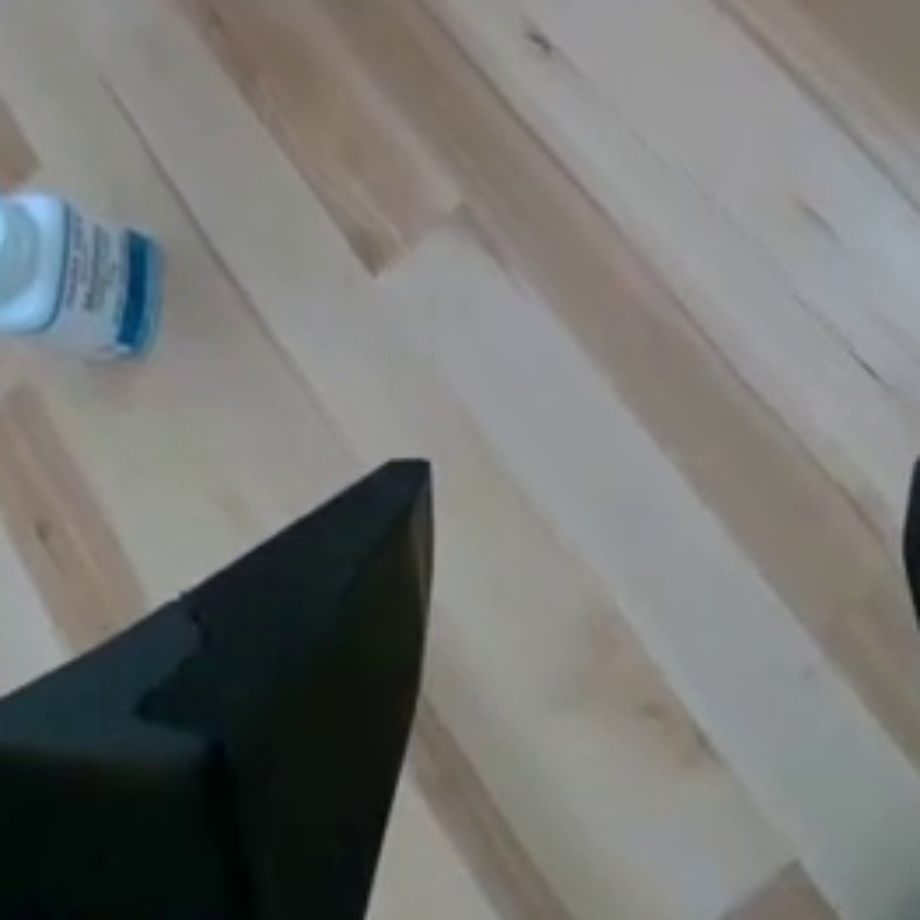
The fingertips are 0.250 m off the work surface.
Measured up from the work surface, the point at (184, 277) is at 0.000 m.
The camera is 0.359 m above the work surface.
